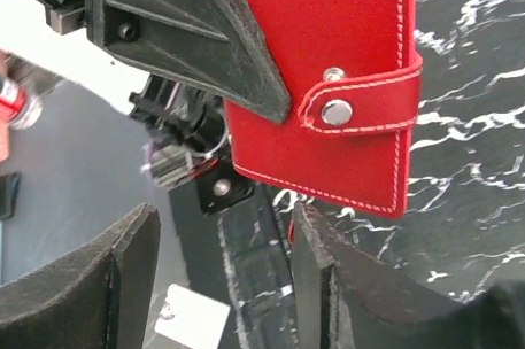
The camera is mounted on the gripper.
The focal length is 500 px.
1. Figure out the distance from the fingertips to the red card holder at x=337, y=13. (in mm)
71mm
